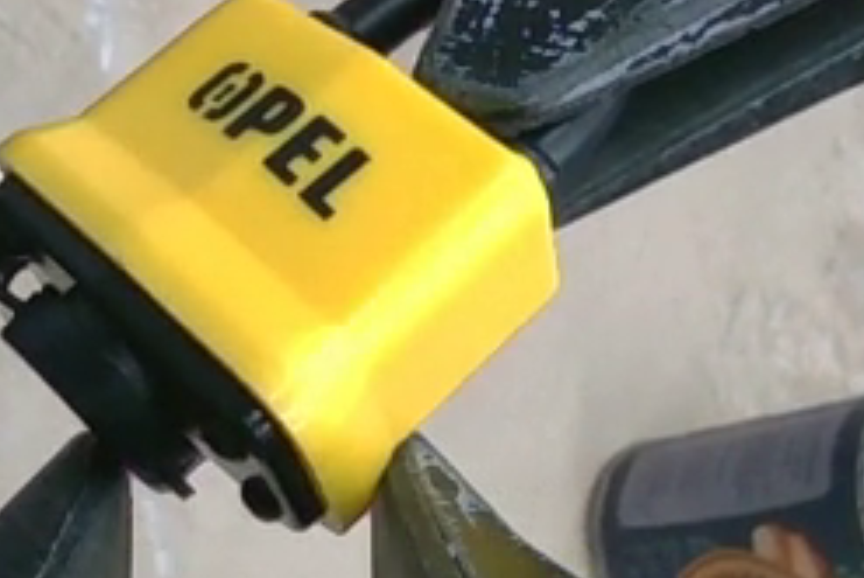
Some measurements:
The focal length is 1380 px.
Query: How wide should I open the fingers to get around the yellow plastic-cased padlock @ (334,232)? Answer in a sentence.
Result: To grasp the yellow plastic-cased padlock @ (334,232), the gripper must open about 44 mm.
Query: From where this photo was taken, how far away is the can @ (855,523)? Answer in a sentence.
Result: The can @ (855,523) sits 370 mm from the camera.
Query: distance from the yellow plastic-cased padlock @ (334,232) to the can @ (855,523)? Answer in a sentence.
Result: The real-world distance between the yellow plastic-cased padlock @ (334,232) and the can @ (855,523) is approximately 300 mm.
